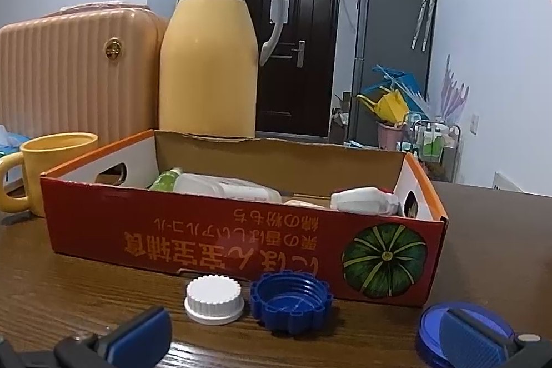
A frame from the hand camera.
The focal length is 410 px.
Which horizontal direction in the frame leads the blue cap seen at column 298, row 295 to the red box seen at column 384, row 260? Right
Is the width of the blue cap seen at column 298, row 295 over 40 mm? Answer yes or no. Yes
